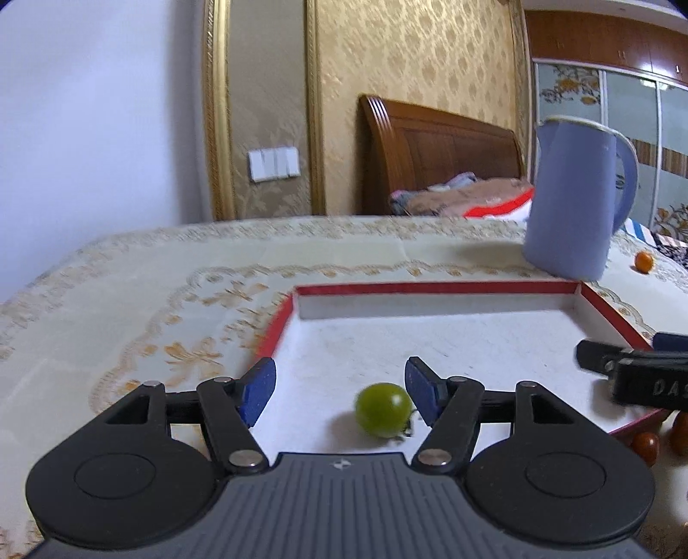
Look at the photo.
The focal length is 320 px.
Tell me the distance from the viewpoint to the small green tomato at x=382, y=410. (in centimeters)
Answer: Somewhere near 17.4 centimeters.
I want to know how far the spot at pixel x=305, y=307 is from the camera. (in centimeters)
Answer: 29.9 centimeters from the camera.
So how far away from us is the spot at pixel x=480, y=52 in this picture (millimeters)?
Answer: About 1633 millimeters.
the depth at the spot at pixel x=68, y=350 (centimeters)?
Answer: Approximately 25.0 centimeters.
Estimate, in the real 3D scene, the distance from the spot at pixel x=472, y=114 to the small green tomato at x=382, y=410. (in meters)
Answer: Estimated: 2.105 meters.
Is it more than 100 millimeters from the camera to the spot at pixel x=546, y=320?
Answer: Yes.
